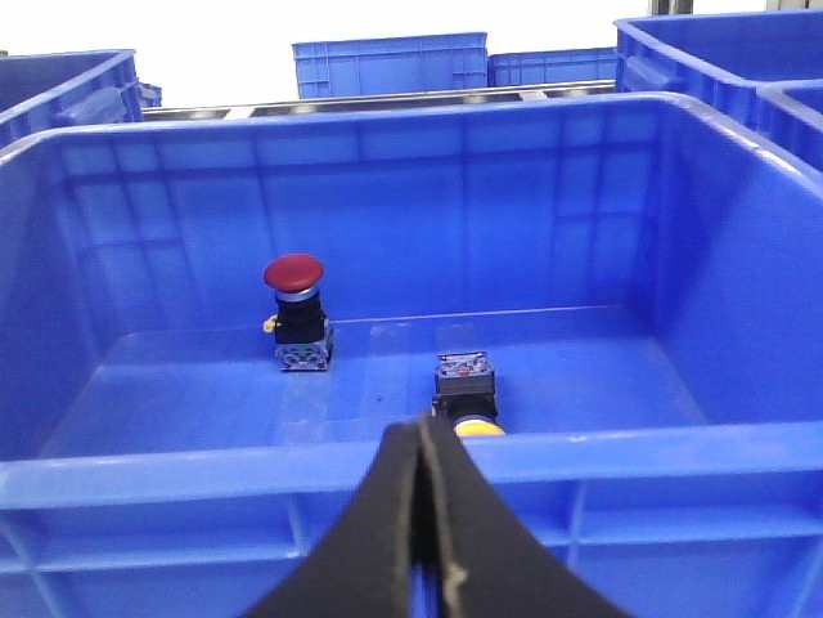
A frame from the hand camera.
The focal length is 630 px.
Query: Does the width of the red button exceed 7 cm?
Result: No.
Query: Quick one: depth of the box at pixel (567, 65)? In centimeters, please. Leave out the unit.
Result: 116.8
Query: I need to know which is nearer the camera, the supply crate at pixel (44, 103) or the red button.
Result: red button
